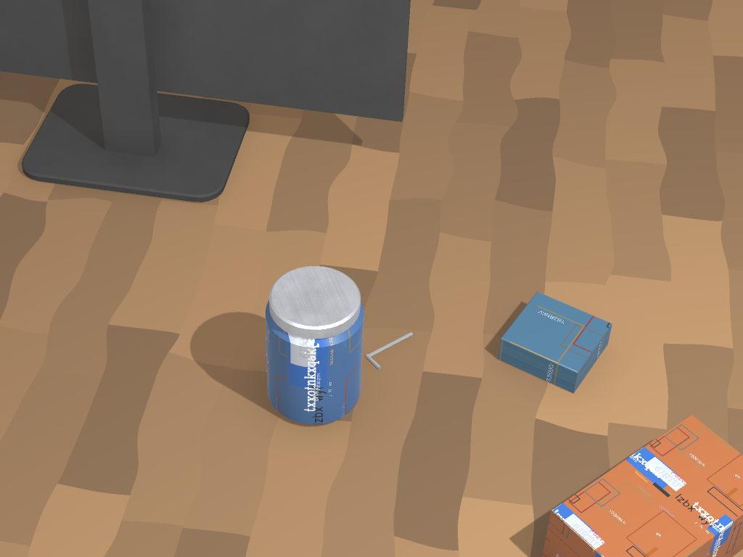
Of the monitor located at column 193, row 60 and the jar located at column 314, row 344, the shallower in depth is the jar.
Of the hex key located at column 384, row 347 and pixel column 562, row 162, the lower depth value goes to the hex key located at column 384, row 347.
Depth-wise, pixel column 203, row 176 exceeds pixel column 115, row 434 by 0.25 m.
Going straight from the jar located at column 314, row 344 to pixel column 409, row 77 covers 0.56 m.
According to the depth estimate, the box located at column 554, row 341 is 1.31 m from the camera.
